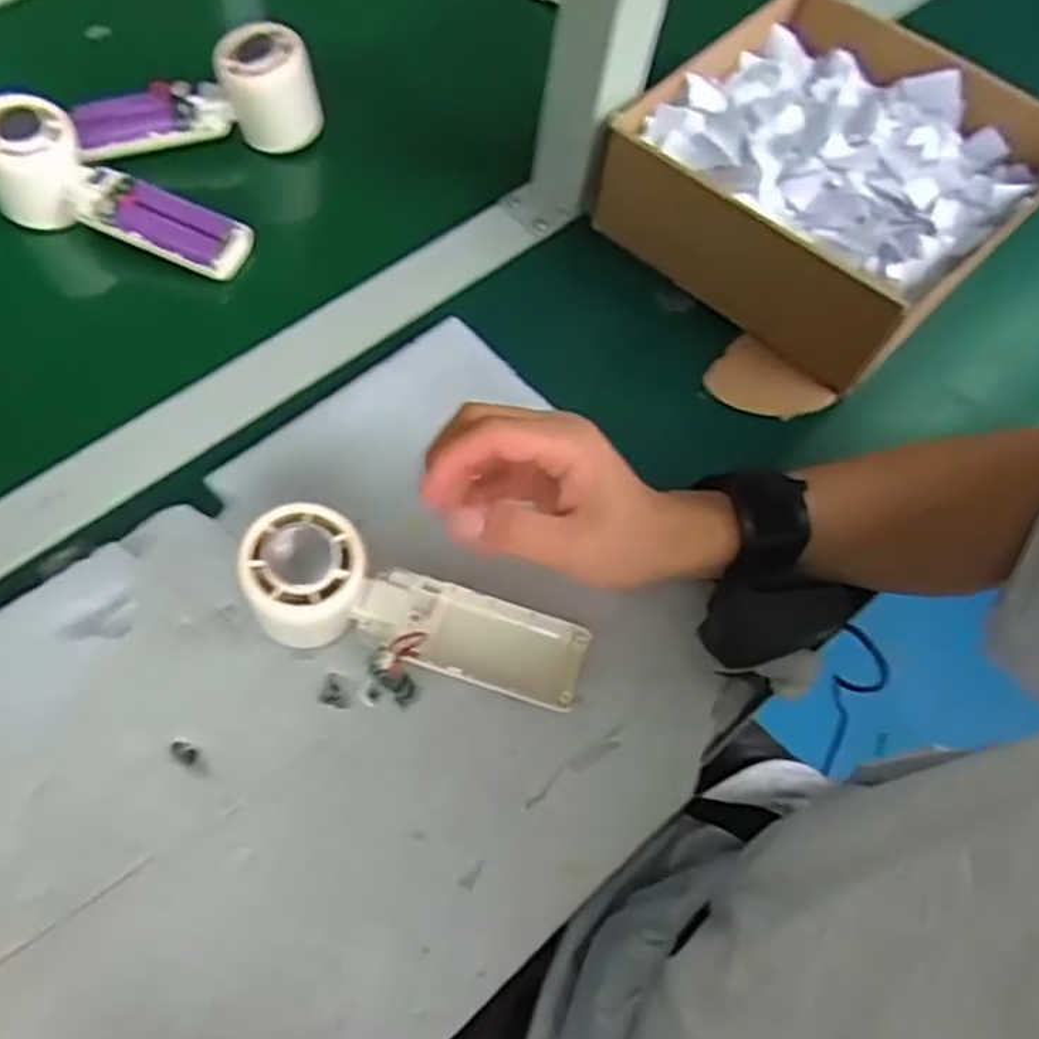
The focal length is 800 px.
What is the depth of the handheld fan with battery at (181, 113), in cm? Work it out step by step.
Edges: (78, 139), (314, 77)
Physical span ≈ 16.1 cm
Apparent span = √((314 - 78)² + (139 - 77)²) = 244 px
Depth = focal length × physical span / apparent span = 800 × 16.1 / 244 = 52.8 cm
